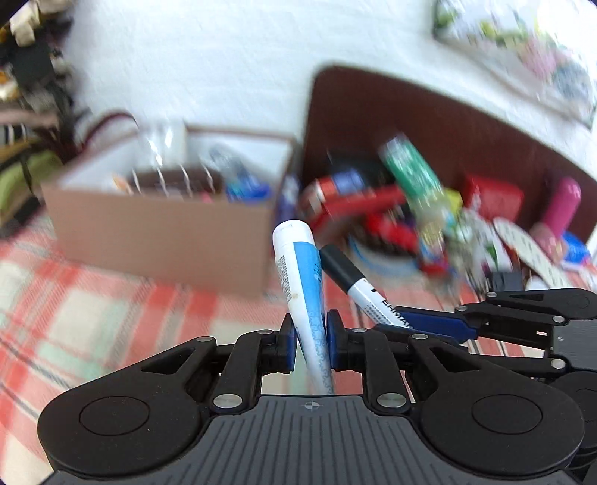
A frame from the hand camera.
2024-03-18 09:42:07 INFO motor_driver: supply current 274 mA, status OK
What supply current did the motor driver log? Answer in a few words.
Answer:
274 mA
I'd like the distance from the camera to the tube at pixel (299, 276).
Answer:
Approximately 0.147 m
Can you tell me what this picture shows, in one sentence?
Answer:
A black gripper holds a white and blue tube in front of a checked cloth, with a box and a pile of colourful odds and ends blurred behind it.
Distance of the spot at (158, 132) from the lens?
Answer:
Approximately 0.408 m
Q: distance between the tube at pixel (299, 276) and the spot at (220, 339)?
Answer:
Approximately 0.162 m
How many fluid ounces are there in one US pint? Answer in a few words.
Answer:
16 fluid ounces
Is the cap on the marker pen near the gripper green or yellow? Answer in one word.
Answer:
Black
